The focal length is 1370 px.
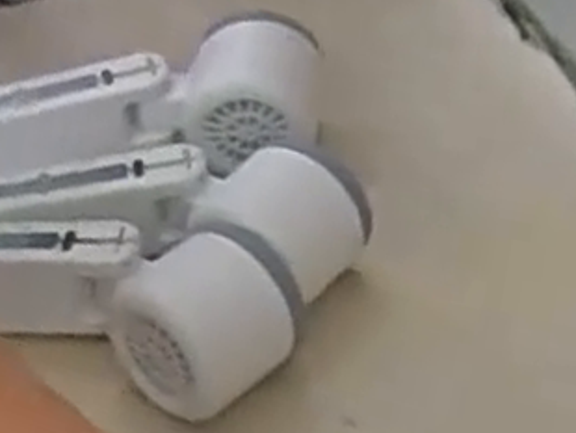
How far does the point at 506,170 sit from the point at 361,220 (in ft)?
0.282

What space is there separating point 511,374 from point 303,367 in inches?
3.17

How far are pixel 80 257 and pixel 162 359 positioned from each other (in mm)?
59

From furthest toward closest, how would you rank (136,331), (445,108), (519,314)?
(445,108), (519,314), (136,331)

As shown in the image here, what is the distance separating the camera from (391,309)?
0.563 metres

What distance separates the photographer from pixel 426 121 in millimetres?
640

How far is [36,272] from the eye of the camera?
1.747 feet

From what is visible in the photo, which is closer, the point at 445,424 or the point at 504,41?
the point at 445,424

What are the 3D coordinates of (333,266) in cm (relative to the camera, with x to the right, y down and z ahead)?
(1.9, 2.1, 57.7)

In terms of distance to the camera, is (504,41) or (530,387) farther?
(504,41)

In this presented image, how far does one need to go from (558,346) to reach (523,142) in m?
0.124

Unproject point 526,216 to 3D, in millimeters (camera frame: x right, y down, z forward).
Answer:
(100, 0, 585)

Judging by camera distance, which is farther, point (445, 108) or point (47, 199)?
point (445, 108)

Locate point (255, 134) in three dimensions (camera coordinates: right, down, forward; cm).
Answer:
(-1.4, -3.5, 59.3)

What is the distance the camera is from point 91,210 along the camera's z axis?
1.821 feet

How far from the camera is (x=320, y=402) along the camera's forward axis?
20.95 inches

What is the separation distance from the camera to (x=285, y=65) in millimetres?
608

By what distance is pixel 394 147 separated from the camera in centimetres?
63.3

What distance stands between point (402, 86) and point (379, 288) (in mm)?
128

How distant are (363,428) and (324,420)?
0.015 meters

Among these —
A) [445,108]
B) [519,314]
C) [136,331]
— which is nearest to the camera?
[136,331]

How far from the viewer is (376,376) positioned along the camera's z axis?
0.540m

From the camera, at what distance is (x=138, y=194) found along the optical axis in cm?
55.4
